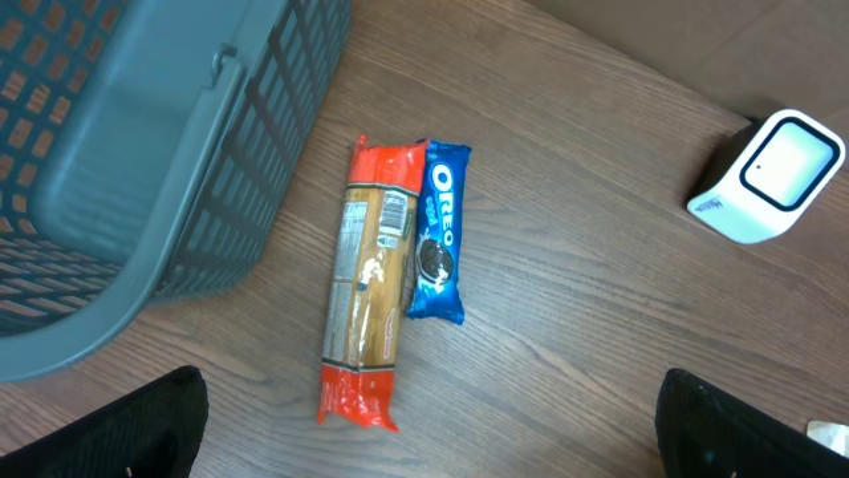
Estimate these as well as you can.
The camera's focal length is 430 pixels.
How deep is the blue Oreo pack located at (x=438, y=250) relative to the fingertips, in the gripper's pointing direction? Around 32 cm forward.
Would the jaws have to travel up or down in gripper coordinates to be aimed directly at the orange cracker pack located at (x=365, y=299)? The gripper should go down.
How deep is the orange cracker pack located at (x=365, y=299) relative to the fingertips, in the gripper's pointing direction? Around 28 cm forward.
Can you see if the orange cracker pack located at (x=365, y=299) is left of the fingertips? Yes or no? Yes
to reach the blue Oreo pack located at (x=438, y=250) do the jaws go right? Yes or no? Yes
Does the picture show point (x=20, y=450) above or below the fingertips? In the picture, point (x=20, y=450) is below the fingertips.
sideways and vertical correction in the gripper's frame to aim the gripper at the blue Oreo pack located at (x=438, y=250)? It's 1 cm right and 13 cm down.
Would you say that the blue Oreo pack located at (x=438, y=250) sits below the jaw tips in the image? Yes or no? No.
